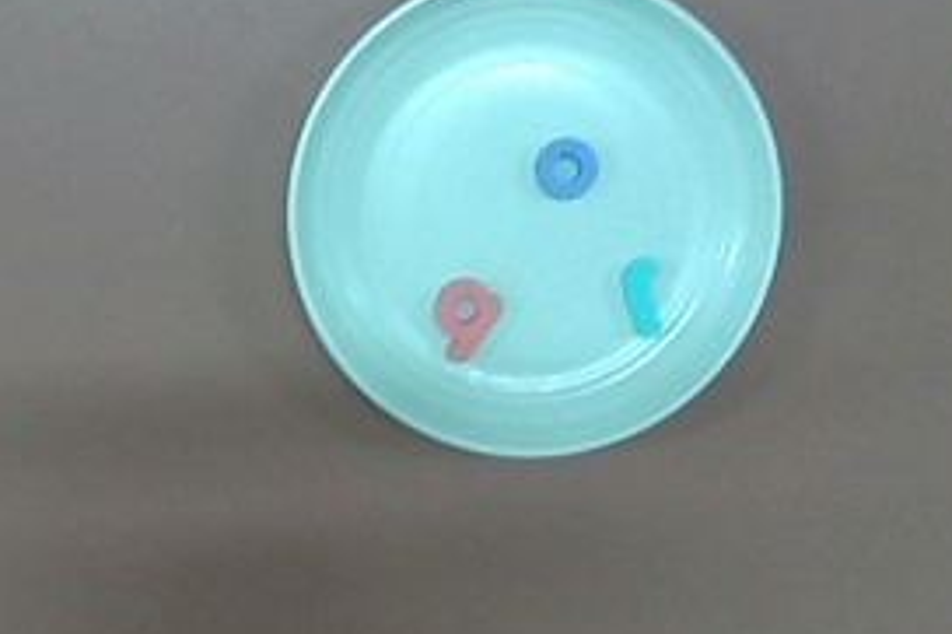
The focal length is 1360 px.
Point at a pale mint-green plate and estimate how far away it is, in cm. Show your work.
Position in the image: (621, 246)
Edge pixels: (288, 210), (782, 210)
Apparent size = 782 − 288 = 494 px
Real size ≈ 19.7 cm
Depth = focal length × real size / apparent size = 1360 × 19.7 / 494 = 54.2 cm
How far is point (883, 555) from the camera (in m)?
0.585
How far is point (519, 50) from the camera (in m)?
0.553
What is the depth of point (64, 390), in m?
0.573
